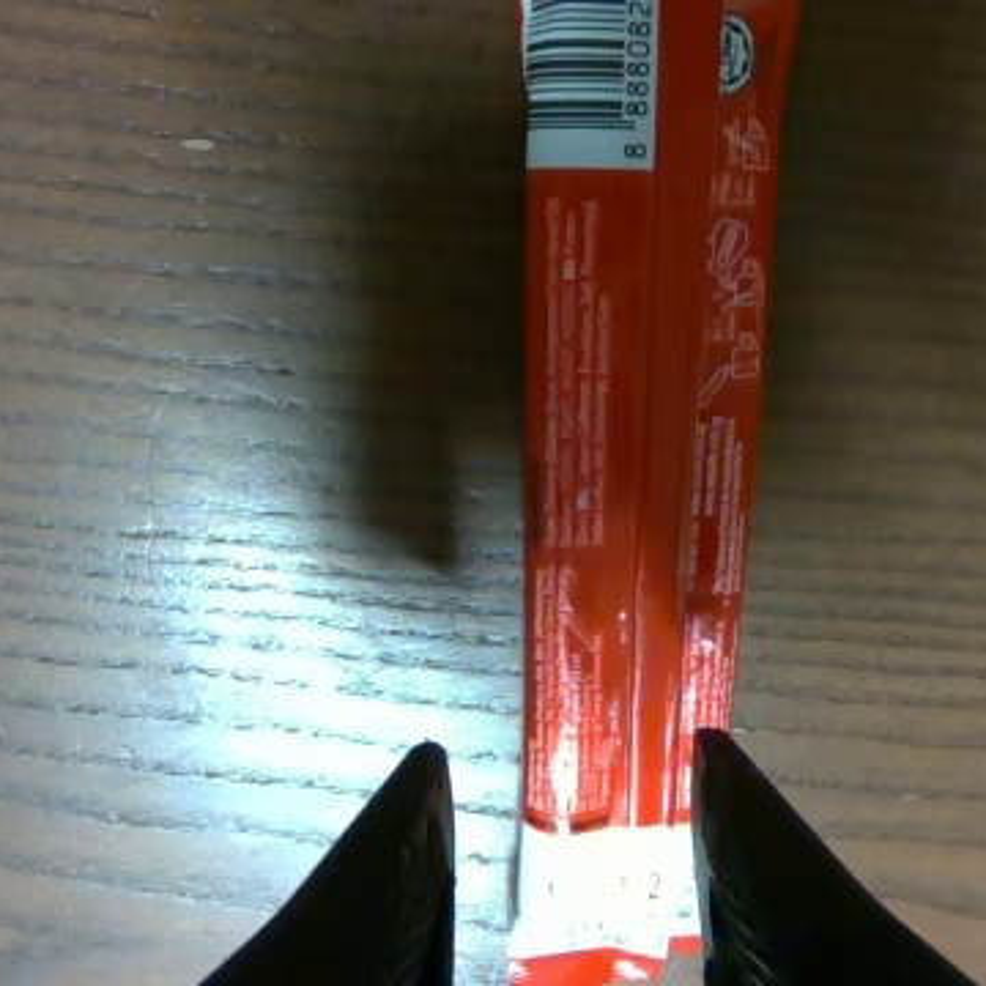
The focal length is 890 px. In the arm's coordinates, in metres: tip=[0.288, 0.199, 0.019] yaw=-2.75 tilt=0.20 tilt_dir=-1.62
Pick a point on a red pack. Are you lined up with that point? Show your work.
Red pack: pixel (658, 72)
Going straight down, the gripper lands at: (538, 736)
Error right in the image: about 0.012 m
Error up in the image: about 0.076 m
Image right, in the arm's axes = (cos(yaw), sin(yaw)) = (cos(-2.75), sin(-2.75)) = (-0.924, -0.382)
Image up, in the arm's axes = (-sin(yaw), cos(yaw)) = (0.382, -0.924)
Move = error right * image right + error up * image up = 0.012 * (-0.924, -0.382) + 0.076 * (0.382, -0.924) = (0.018, -0.075) m
Target = tip + move = (0.288, 0.199) + (0.018, -0.075) = (0.306, 0.124) m
Length of the move = sqrt(0.018^2 + (-0.075)^2) = 0.077 m
Lined up (within 0.02 m)? 0.077 >= 0.02, so no
